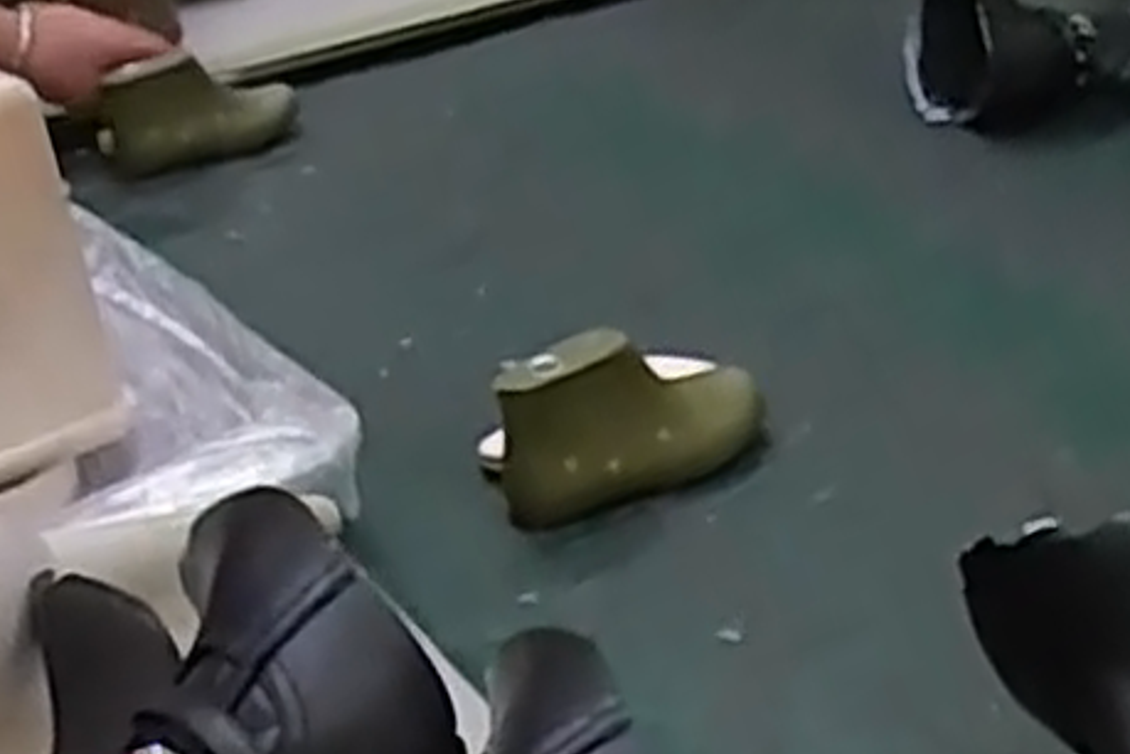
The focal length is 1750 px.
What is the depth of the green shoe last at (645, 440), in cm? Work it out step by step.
Opposite edges: (499, 471), (759, 390)
Actual size ~ 12.7 cm
Size in the image = sqrt((759 - 499)**2 + (471 - 390)**2) = 272 px
Depth = focal length * actual size / size in the image = 1750 * 12.7 / 272 = 81.7 cm
